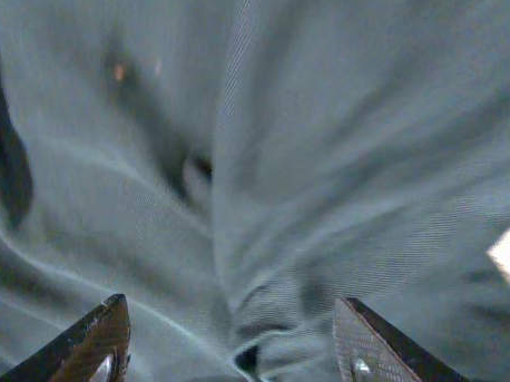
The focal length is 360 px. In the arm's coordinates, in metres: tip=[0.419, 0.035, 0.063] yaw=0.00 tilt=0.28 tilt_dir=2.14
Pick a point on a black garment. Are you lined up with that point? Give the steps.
Black garment: at (382, 105)
Spot straight below the gripper: (265, 225)
Error right in the picture ≈ 0.047 m
Error up in the picture ≈ 0.055 m
Picture right, in the arm's axes = (cos(yaw), sin(yaw)) = (cos(0.00), sin(0.00)) = (1.000, 0.000)
Picture up, in the arm's axes = (-sin(yaw), cos(yaw)) = (0.000, 1.000)
Move = error right × picture right + error up × picture up = 0.047 × (1.000, 0.000) + 0.055 × (0.000, 1.000) = (0.047, 0.055) m
Goal = tip + move = (0.419, 0.035) + (0.047, 0.055) = (0.466, 0.090) m
Length of the move = √(0.047² + 0.055²) = 0.072 m
Lined up (within 0.02 m)? 0.072 ≥ 0.02, so no
